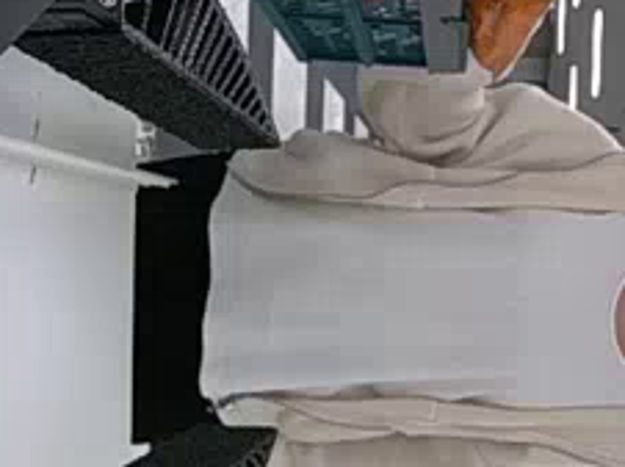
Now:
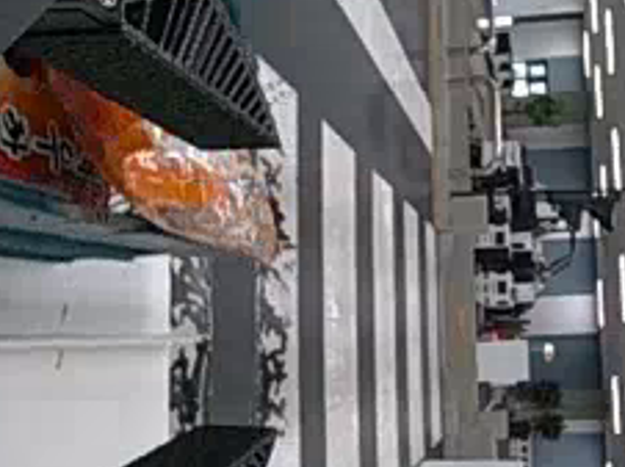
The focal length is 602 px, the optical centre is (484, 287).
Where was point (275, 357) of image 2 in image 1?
hidden
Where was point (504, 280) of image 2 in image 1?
hidden
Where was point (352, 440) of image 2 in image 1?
hidden
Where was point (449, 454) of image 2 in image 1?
hidden
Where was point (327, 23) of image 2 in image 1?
out of view
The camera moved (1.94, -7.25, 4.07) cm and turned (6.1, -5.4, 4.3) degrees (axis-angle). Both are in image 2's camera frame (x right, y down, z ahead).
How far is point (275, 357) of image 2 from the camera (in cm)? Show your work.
In image 1: hidden, so can't triangulate
Estimated depth ~ 251.8 cm
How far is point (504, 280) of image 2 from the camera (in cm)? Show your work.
In image 1: hidden, so can't triangulate
Estimated depth ~ 929.3 cm
